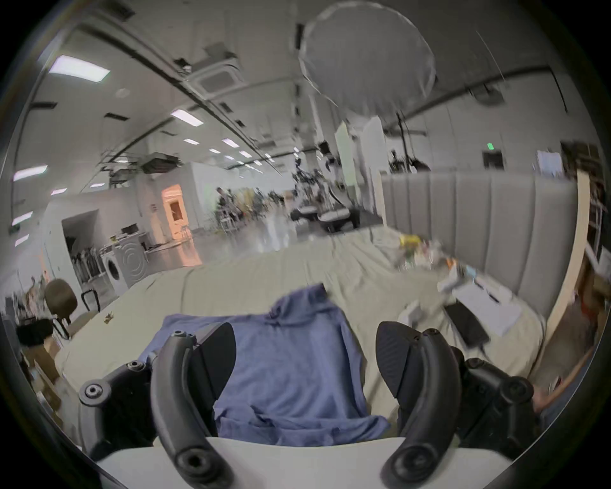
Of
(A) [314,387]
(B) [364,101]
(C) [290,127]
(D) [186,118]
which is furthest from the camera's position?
(C) [290,127]

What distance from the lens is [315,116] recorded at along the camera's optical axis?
17.131ft

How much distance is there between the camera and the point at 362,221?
10.971 feet

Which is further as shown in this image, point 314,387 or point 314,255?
point 314,255

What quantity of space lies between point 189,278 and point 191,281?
7.5 cm

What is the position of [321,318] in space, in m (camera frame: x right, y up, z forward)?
(0.043, -0.203, 0.467)

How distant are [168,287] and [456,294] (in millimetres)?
1329

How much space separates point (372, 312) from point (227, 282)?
66.5 cm

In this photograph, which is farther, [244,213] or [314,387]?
[244,213]

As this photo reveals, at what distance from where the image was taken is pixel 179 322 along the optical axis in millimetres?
517

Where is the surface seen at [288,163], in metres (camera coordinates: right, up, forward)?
(-0.714, 3.440, 7.117)

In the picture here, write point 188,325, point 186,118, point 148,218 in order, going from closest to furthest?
point 188,325, point 186,118, point 148,218

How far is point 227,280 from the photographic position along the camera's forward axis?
2.726ft

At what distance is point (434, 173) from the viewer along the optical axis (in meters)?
0.60

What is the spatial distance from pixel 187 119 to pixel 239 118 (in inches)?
150.69

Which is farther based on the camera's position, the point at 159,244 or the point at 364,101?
the point at 159,244

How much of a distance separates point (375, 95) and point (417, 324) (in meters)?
1.28

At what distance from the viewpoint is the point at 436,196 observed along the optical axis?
61.8cm

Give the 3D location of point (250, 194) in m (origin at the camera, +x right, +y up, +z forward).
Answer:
(-2.194, 1.991, 6.858)

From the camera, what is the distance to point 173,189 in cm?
597.7

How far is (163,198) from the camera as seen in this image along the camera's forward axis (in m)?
5.95

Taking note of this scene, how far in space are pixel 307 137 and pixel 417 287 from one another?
791.6 centimetres

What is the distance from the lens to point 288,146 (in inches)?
280.05
